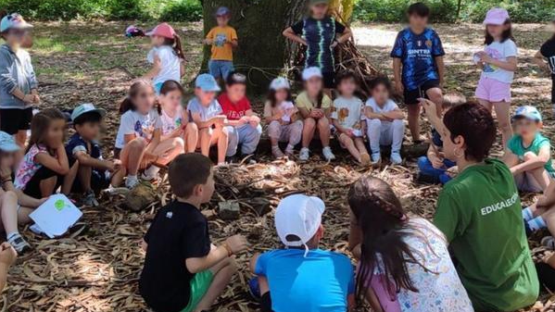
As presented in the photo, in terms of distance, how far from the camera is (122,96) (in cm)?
979

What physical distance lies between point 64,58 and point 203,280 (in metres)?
11.9

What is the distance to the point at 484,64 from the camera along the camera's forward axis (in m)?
7.02

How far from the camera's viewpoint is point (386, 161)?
7.19 meters

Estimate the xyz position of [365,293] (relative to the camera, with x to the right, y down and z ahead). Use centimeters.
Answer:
(47, 74, 340)

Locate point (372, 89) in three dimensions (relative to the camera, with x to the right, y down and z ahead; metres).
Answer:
(1.09, -0.77, 7.36)

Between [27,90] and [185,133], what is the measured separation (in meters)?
1.83

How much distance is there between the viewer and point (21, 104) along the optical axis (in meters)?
6.60

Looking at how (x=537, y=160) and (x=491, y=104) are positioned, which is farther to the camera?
(x=491, y=104)

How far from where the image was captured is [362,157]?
6988mm

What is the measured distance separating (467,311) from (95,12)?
2670 centimetres

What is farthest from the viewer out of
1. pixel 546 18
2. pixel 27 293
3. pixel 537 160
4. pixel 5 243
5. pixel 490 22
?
pixel 546 18

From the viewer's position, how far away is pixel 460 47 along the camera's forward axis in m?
17.6

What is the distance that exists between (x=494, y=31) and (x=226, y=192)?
343 cm

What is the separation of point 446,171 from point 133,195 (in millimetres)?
3038

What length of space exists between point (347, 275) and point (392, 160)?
3.87m

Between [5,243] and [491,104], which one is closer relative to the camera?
[5,243]

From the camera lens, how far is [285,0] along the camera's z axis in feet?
29.0

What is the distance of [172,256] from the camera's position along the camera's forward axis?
11.9 ft

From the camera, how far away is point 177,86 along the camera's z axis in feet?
21.7

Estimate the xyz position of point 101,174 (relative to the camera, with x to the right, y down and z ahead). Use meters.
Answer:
(-1.71, 0.18, 5.97)

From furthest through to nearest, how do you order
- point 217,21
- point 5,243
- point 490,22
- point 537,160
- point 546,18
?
point 546,18 > point 217,21 > point 490,22 > point 537,160 > point 5,243

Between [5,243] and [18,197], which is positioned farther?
[18,197]
